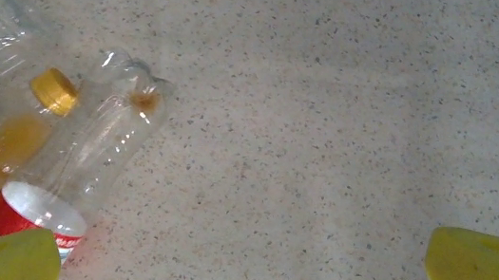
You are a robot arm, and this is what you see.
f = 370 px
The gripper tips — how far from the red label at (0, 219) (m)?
0.193m.
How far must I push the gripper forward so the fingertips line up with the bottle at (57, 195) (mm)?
129mm.
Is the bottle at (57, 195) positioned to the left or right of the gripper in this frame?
Left.
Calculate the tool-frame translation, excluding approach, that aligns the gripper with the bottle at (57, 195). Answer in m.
Left by 0.121m, down by 0.090m.
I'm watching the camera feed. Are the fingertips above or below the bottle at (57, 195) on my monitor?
Below.
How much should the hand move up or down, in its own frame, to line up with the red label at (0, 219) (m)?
Down by 0.085m.
